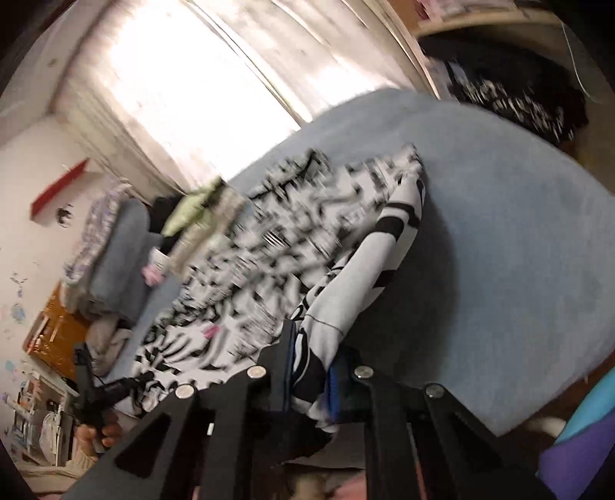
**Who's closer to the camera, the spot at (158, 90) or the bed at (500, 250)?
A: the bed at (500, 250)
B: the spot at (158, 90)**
A

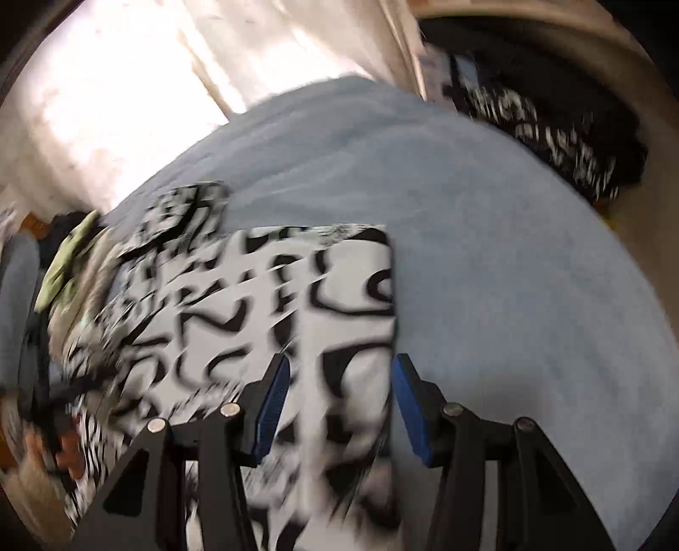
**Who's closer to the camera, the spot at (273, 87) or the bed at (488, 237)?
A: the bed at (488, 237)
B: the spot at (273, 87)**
A

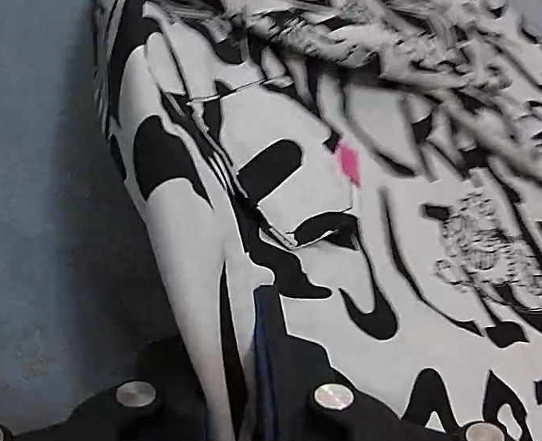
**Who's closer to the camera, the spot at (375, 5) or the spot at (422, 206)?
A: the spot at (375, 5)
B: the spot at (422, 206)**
B

